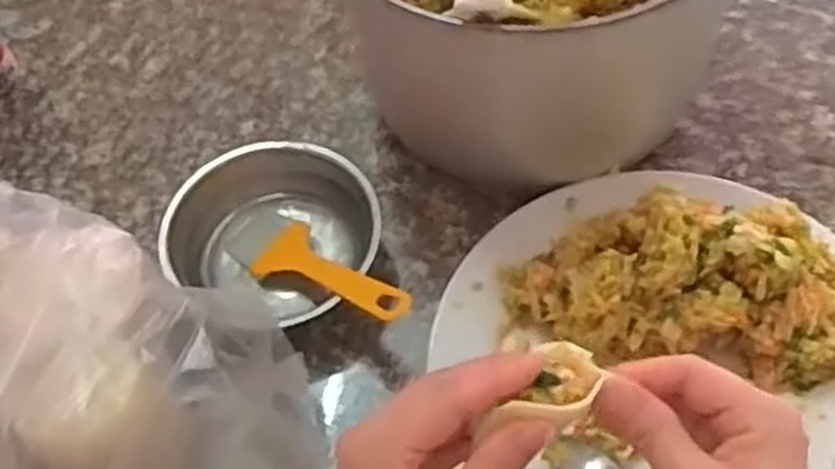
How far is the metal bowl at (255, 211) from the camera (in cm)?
53.0
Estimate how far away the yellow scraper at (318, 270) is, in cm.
50.3
